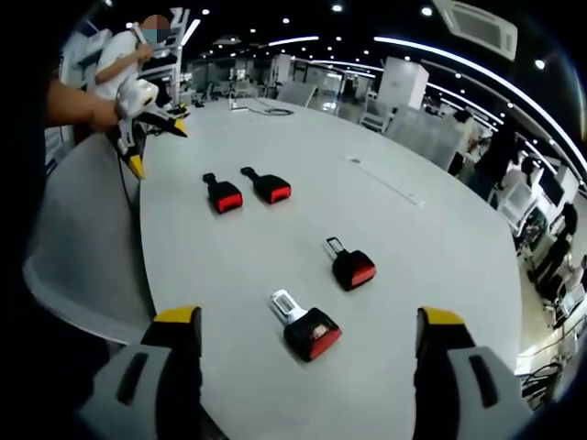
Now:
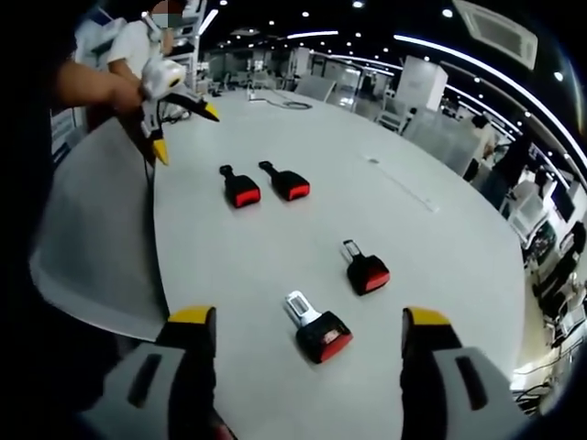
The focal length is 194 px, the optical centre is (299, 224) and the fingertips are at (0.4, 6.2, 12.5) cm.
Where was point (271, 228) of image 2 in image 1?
[254, 231]
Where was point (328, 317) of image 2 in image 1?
[315, 314]
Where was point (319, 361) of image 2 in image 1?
[308, 359]
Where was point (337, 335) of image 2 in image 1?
[325, 331]
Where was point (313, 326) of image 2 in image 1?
[300, 323]
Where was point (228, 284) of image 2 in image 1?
[214, 285]
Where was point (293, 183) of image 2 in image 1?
[274, 186]
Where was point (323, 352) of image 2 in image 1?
[312, 349]
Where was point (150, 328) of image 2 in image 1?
[139, 333]
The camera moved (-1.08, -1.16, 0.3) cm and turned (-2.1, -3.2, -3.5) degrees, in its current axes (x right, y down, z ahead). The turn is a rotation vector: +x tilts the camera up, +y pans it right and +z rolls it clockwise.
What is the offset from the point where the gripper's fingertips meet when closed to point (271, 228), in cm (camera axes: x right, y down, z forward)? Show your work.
Match in image 1: (254, 231)
Lens distortion: small
With the camera's turn undone = (254, 231) rotated by (2.1, 3.2, 3.5) degrees = (265, 221)
Disparity in y = 221 - 228 = -7 px, too small to triangulate
Depth by eye: about 30.5 cm
Right of the camera = (x - centre x) * depth / focal length = (271 - 299) * 30.5 / 194 = -4.4 cm
Down from the camera = (y - centre y) * depth / focal length = (228 - 224) * 30.5 / 194 = 0.6 cm
From the fingertips = (right, down, depth) - fingertips = (-4.4, 0.6, 30.5) - (0.4, 6.2, 12.5) = (-4.8, -5.6, 18.0) cm
Between the fingers? no
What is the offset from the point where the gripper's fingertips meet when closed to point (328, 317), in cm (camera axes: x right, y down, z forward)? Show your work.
Match in image 1: (315, 314)
Lens distortion: too large to triangulate
Depth by eye: about 19.2 cm
Right of the camera: about 3.2 cm
Down from the camera: about 10.2 cm
From the fingertips = (right, down, depth) - fingertips = (3.2, 10.2, 19.2) - (0.4, 6.2, 12.5) = (2.8, 4.0, 6.7) cm
Between the fingers? no
